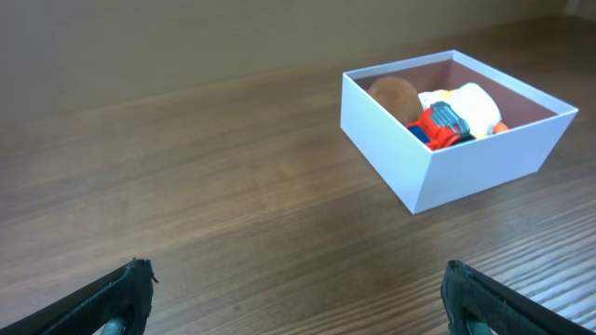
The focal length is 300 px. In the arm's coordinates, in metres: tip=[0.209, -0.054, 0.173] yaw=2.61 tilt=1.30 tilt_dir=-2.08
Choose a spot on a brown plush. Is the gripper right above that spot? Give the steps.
Brown plush: pixel (392, 89)
Going straight down, the gripper lands: below the image
Offset right in the image ≈ 0.112 m
Offset up in the image ≈ 0.303 m
Image right, in the arm's axes = (cos(yaw), sin(yaw)) = (cos(2.61), sin(2.61)) = (-0.862, 0.507)
Image up, in the arm's axes = (-sin(yaw), cos(yaw)) = (-0.507, -0.862)
Move = offset right × image right + offset up × image up = 0.112 × (-0.862, 0.507) + 0.303 × (-0.507, -0.862) = (-0.250, -0.204) m
New position = tip + move = (0.209, -0.054) + (-0.250, -0.204) = (-0.041, -0.258) m
Length of the move = √((-0.250)² + (-0.204)²) = 0.323 m
Lined up (within 0.02 m)? 0.323 ≥ 0.02, so no
